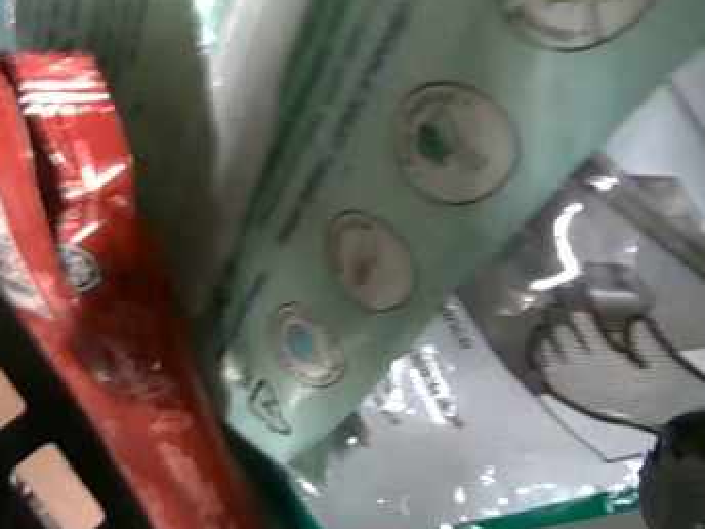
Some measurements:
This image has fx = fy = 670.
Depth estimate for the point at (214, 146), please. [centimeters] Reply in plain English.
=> Looking through the camera, the point at (214, 146) is about 8.2 centimeters away.
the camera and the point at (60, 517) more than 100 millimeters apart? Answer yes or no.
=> yes
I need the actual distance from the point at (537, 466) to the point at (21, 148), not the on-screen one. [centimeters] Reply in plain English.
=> The vector from the point at (537, 466) to the point at (21, 148) has a length of 8.7 centimeters.
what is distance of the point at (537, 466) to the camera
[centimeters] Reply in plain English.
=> The point at (537, 466) has a depth from the camera of 10.7 centimeters.
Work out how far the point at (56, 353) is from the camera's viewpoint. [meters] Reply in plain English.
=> The camera sees the point at (56, 353) at a depth of 0.104 meters.
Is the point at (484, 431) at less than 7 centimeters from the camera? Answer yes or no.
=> no
